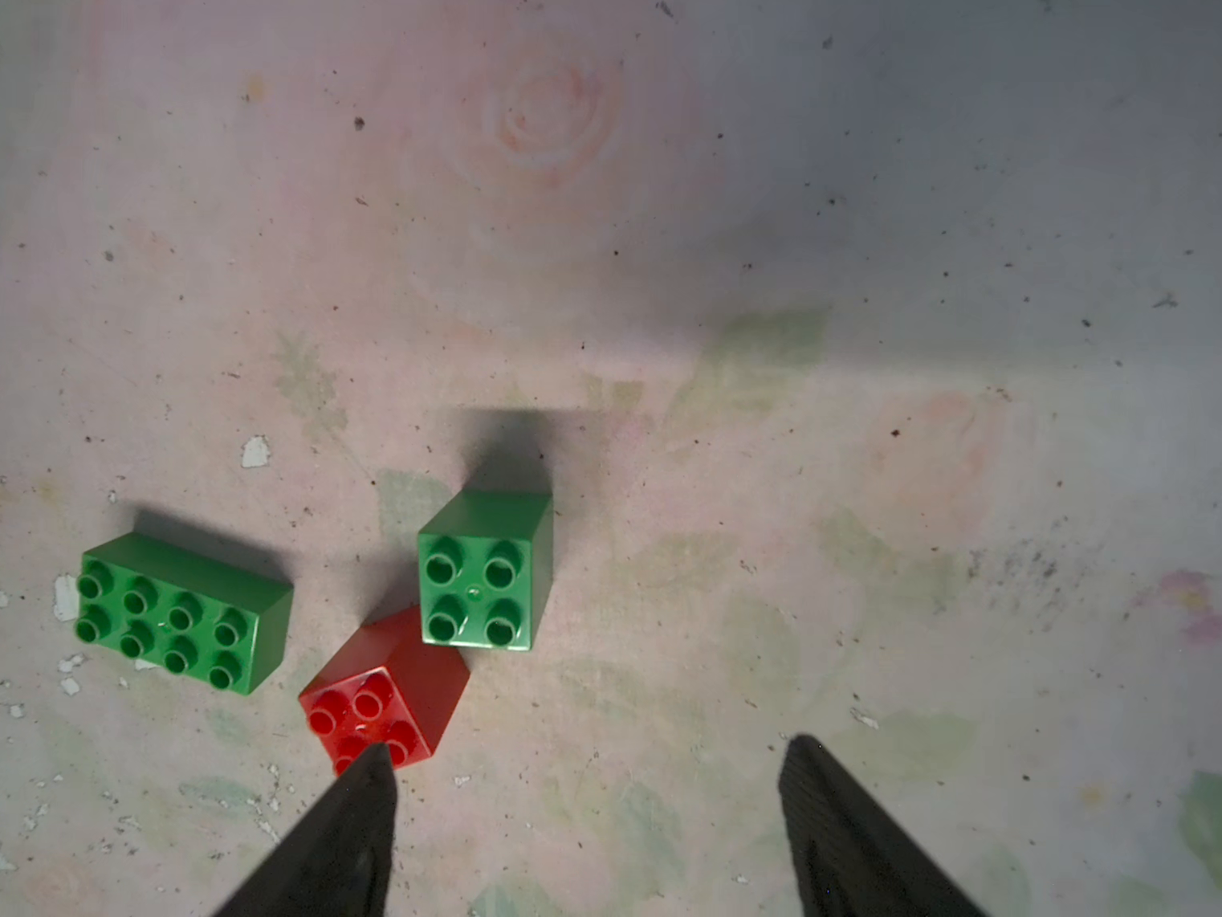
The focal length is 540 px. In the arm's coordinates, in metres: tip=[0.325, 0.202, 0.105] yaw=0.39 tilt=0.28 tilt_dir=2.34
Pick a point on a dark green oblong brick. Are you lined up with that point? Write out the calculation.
Dark green oblong brick: pixel (184, 613)
Going straight down, the gripper lands at: (611, 551)
Gap right in the picture: about -0.146 m
Gap up in the picture: about -0.020 m
Picture right, in the arm's axes = (cos(yaw), sin(yaw)) = (cos(0.39), sin(0.39)) = (0.925, 0.380)
Picture up, in the arm's axes = (-sin(yaw), cos(yaw)) = (-0.380, 0.925)
Move = gap right * picture right + gap up * picture up = -0.146 * (0.925, 0.380) + (-0.020) * (-0.380, 0.925) = (-0.127, -0.074) m
New position = tip + move = (0.325, 0.202) + (-0.127, -0.074) = (0.198, 0.128) m
Distance to move = sqrt((-0.127)^2 + (-0.074)^2) = 0.147 m
Lined up (within 0.02 m)? 0.147 >= 0.02, so no
